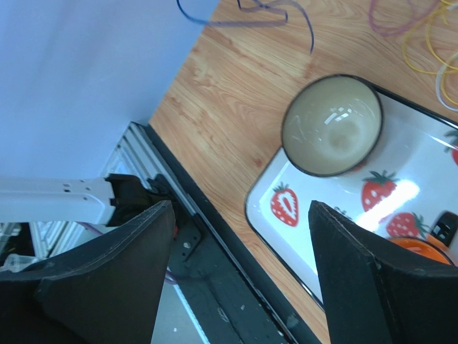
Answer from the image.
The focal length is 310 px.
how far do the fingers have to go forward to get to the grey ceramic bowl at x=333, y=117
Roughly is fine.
The remaining forward travel before the fingers are even with the grey ceramic bowl at x=333, y=117 is 25 centimeters.
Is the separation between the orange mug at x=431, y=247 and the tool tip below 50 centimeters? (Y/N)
Y.
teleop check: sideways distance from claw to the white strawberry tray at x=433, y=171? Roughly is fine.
The TCP must translate sideways to align with the white strawberry tray at x=433, y=171, by 22 centimeters to the right.
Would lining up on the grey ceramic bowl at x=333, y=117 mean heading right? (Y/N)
Y.
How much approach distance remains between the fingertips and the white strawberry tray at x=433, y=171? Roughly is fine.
The forward offset of the white strawberry tray at x=433, y=171 from the gripper's fingertips along the tool axis is 14 centimeters.
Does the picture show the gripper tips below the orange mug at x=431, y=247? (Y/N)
N.
